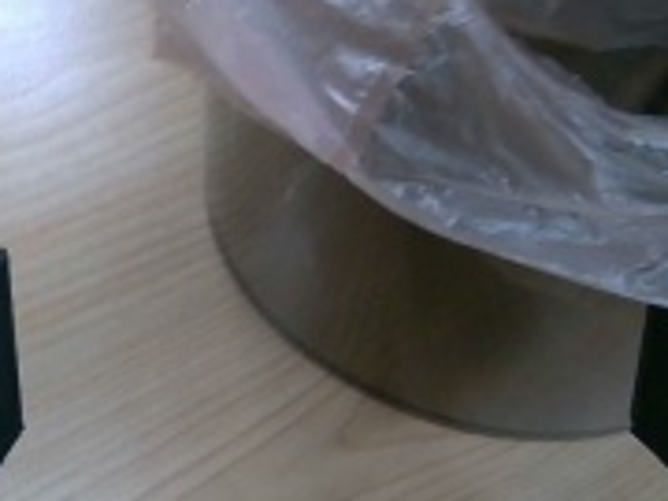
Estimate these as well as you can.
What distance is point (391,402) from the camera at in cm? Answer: 17.3
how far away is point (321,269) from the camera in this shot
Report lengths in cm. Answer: 15.9
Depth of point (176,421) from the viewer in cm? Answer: 16.2
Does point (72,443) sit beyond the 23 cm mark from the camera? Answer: No
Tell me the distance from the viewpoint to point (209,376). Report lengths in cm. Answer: 17.0
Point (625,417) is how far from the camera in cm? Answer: 17.2
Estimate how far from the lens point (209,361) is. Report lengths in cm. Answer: 17.2
